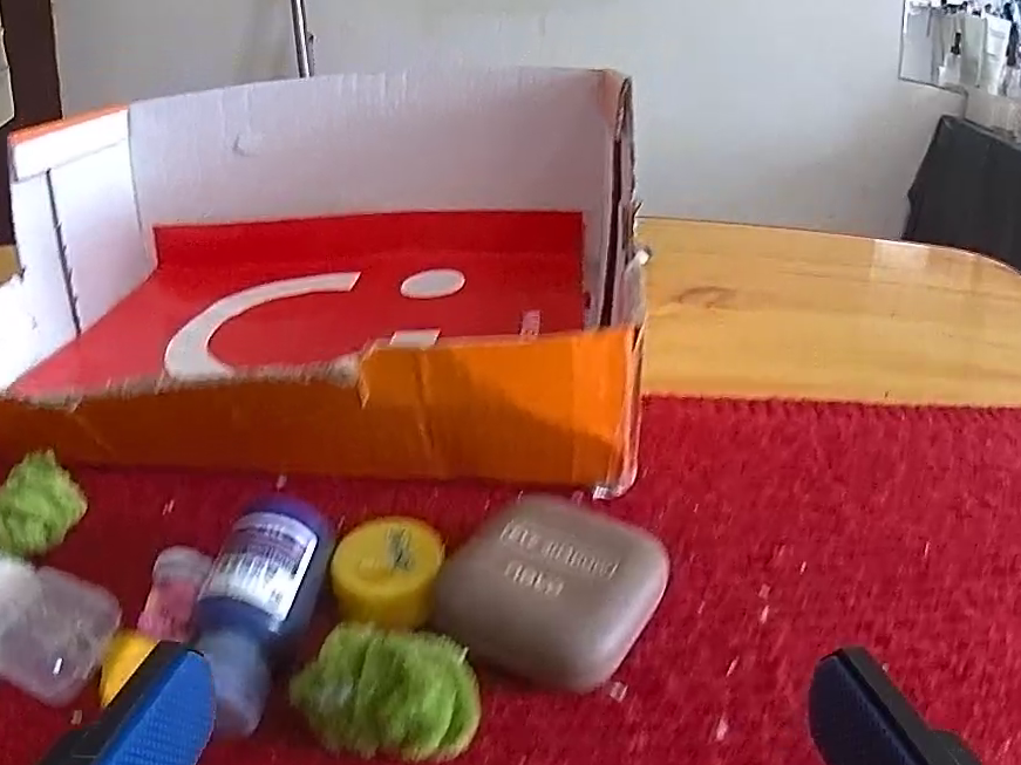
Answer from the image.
the brown rounded compact case at pixel column 556, row 589 measured width: 1.9 in.
lens-to-brown rounded compact case at pixel column 556, row 589 distance: 6.4 in.
camera proximity the yellow round tin at pixel column 388, row 571 vs the green fuzzy ball at pixel column 388, row 695: The green fuzzy ball.
